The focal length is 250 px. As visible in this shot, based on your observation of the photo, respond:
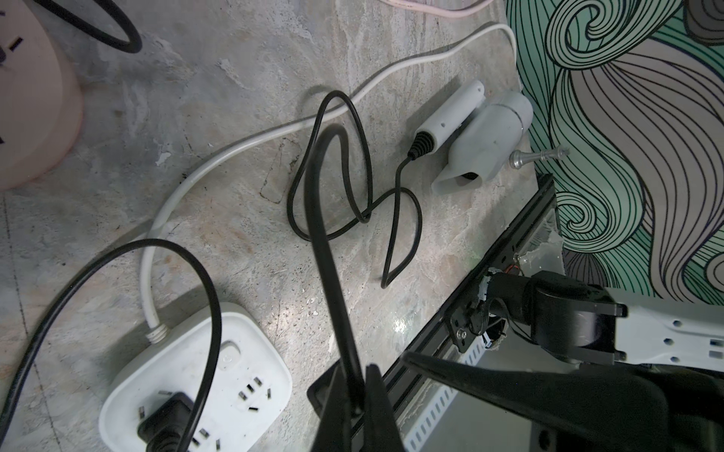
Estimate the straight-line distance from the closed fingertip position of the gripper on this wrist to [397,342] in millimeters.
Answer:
231

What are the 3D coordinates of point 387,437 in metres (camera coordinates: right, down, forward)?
(0.008, 0.047, 0.061)

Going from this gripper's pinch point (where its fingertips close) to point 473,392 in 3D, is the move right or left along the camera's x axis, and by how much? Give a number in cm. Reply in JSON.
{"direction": "right", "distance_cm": 4.5}

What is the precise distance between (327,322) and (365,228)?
99mm

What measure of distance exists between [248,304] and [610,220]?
0.665 m

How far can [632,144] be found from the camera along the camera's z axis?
428mm

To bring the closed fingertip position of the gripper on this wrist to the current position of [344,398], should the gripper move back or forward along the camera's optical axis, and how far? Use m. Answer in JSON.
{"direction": "back", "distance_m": 0.022}

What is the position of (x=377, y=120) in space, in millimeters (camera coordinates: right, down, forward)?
(22, -112, 276)

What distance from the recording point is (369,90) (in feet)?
0.882

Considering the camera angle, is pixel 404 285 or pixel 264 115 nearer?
pixel 264 115

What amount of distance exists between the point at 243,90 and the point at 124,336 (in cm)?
18.6

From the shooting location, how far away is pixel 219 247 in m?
0.198

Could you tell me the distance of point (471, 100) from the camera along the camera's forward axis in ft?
1.042

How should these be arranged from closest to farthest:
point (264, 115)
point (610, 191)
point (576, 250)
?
point (264, 115) → point (610, 191) → point (576, 250)

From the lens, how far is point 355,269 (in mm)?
270

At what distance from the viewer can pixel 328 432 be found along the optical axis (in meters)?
0.063

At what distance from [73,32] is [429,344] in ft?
1.350

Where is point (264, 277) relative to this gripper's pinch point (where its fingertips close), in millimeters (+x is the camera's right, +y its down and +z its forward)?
(-80, -13, 123)

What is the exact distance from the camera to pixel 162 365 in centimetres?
15.7

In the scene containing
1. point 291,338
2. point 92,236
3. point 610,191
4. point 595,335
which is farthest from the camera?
point 610,191

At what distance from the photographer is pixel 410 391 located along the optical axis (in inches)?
12.62

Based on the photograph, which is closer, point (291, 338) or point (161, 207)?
point (161, 207)

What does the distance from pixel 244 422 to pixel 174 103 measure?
8.70 inches

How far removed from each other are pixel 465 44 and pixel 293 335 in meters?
0.404

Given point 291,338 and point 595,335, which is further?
point 595,335

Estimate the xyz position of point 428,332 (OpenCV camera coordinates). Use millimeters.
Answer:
(96, 127, 337)

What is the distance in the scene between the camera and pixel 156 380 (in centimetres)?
15.6
